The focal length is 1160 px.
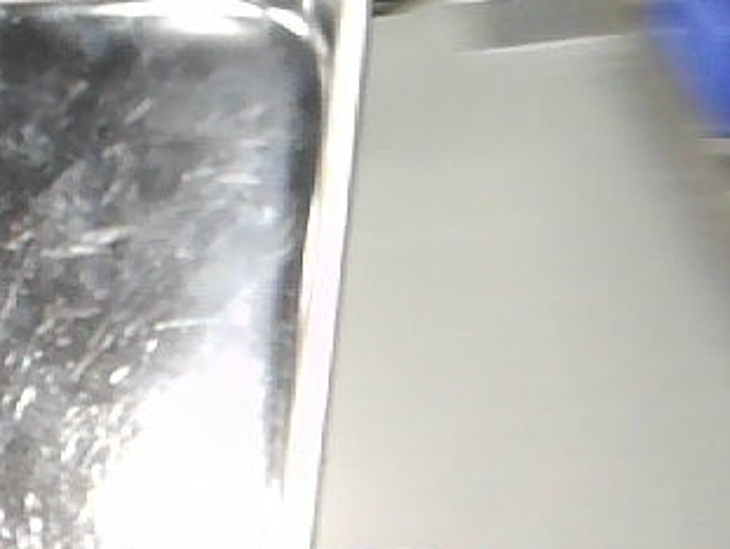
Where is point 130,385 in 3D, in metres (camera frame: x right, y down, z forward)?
(-0.033, 0.016, 0.162)

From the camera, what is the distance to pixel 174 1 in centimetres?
18.1

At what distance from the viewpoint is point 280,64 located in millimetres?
177

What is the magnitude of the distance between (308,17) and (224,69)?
0.049ft

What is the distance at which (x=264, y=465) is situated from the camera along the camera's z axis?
0.155 meters

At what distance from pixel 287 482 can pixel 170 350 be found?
0.032 m

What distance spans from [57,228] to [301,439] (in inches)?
2.16

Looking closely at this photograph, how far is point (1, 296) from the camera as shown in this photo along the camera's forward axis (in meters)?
0.169

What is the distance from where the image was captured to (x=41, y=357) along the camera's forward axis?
0.165 metres

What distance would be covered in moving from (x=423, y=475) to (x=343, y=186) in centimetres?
134.7

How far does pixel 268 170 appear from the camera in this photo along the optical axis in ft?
0.562

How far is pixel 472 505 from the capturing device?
113.0cm

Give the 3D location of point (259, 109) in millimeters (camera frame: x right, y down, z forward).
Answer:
(-16, -25, 175)

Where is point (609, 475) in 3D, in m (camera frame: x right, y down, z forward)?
(0.223, 0.185, 1.088)

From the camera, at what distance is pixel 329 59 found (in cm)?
17.8

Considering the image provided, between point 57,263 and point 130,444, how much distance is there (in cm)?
3.1

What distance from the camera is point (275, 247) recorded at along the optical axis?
6.54 inches
